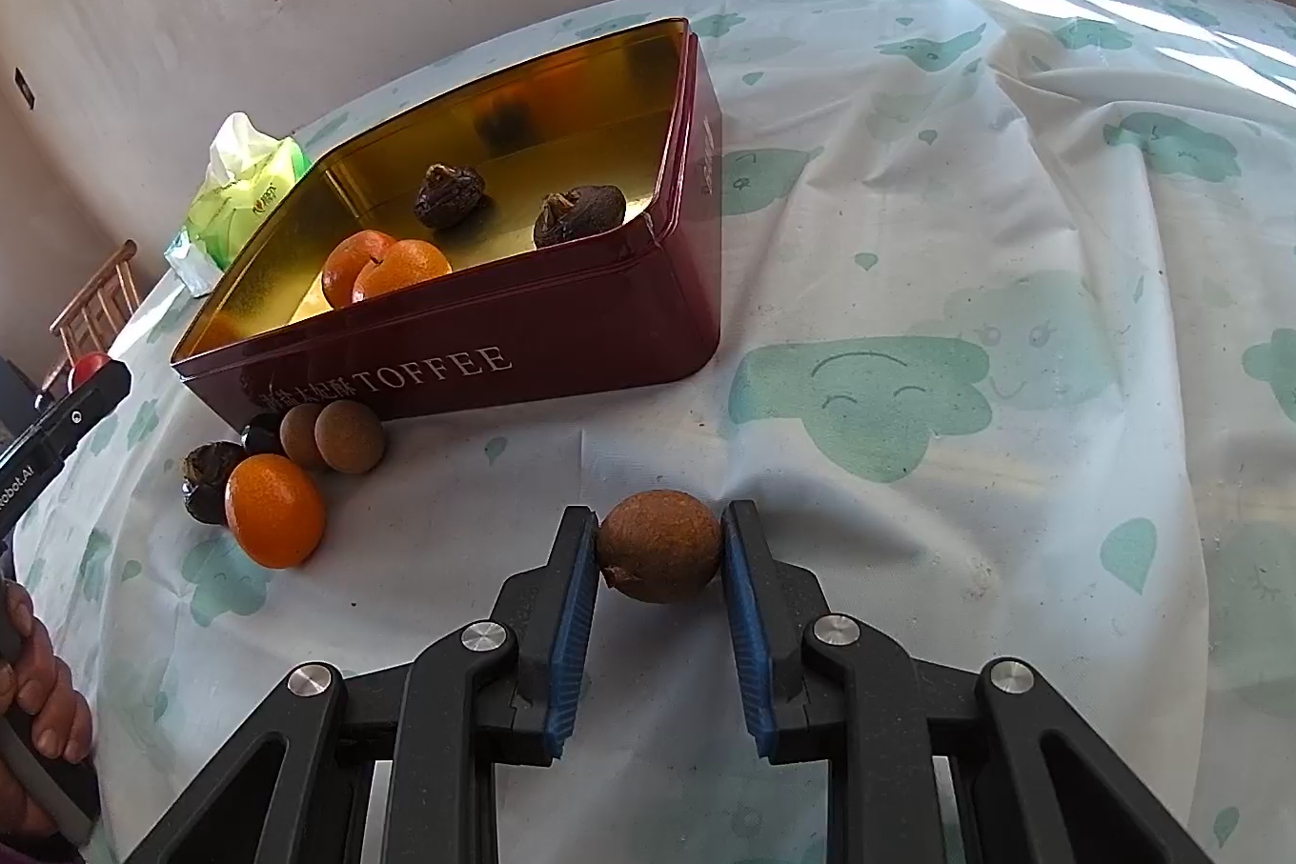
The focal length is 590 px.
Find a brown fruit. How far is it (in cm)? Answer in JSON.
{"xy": [660, 544], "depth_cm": 10.7}
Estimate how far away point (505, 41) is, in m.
0.516
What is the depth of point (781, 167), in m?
0.214
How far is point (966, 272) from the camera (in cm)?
15.3
